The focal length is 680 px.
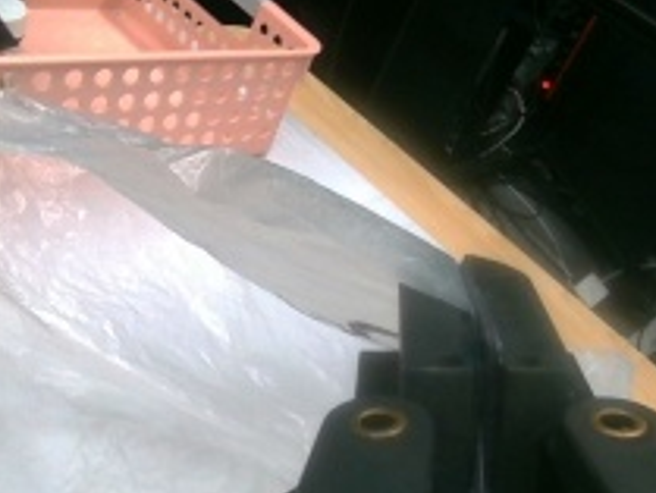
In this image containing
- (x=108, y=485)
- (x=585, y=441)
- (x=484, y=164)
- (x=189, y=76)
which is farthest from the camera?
(x=484, y=164)

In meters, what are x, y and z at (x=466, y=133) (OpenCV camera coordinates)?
(0.385, -0.311, 1.876)

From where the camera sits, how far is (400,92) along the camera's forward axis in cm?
153.7

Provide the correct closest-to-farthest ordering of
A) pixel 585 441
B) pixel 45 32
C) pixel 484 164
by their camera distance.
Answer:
pixel 585 441
pixel 45 32
pixel 484 164

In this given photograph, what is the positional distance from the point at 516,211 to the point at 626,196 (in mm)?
319

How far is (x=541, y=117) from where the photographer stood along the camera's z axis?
1990 millimetres

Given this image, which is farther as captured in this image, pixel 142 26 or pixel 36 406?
pixel 142 26

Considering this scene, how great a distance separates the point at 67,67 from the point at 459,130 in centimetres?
158.7

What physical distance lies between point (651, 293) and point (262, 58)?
58.84 inches

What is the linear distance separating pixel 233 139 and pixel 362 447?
0.392 m

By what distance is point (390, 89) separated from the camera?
1.525 meters

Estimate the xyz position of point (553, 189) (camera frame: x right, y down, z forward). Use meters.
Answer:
(0.676, -0.170, 1.989)

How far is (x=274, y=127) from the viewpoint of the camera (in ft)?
1.503

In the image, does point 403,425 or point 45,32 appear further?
point 45,32

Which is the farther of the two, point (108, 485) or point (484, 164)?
point (484, 164)

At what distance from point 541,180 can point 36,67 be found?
1866 millimetres

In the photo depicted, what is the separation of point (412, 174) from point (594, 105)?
151.2 cm

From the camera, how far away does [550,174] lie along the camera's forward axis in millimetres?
2011

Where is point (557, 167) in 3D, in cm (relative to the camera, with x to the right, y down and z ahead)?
(68.6, -23.5, 199.2)

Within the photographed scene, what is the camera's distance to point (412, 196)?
0.531m

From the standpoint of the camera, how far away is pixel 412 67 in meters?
1.499

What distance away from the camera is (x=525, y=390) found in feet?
0.246

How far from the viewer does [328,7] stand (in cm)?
146.5
